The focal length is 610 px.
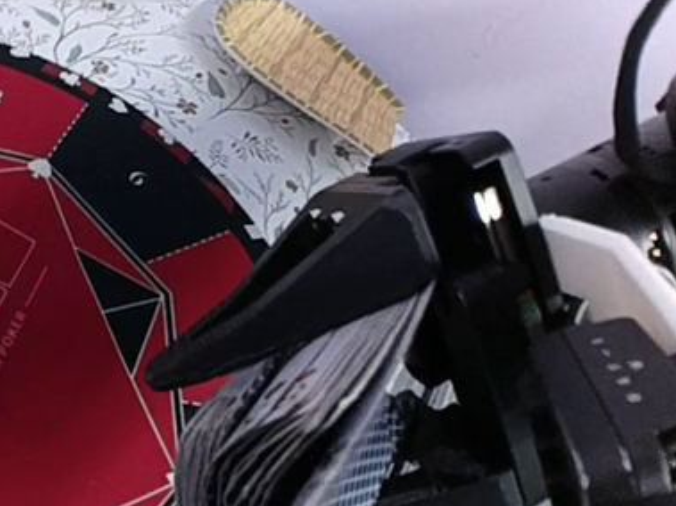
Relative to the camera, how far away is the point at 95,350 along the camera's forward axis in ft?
0.967

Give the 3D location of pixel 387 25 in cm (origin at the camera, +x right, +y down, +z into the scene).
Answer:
(6.5, -27.2, 69.6)

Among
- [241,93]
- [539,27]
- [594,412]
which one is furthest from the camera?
[539,27]

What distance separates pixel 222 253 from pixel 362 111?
26.9 cm

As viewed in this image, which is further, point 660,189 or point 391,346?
point 660,189

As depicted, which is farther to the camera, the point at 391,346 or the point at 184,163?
the point at 184,163

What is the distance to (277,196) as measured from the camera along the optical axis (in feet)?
1.531

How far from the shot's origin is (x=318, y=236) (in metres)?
0.169

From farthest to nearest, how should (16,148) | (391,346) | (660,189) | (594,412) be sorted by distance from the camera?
(16,148) > (660,189) > (391,346) > (594,412)

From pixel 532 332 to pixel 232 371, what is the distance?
0.074 m

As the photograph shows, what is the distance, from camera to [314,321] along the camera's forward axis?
0.136 meters

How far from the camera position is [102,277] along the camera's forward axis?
322 mm

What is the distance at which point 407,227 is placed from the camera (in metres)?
0.130

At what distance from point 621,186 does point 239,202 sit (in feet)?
1.019

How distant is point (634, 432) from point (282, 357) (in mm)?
85

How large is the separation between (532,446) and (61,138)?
1.092 feet

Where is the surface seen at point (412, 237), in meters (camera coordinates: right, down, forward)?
(0.016, -0.003, 0.130)

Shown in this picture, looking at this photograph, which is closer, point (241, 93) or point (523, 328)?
point (523, 328)

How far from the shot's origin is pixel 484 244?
0.473ft

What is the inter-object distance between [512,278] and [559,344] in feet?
0.126

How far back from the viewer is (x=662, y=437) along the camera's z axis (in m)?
0.072

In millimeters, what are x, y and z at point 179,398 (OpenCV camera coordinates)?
(-85, 78, 313)

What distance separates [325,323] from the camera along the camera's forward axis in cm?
13.6
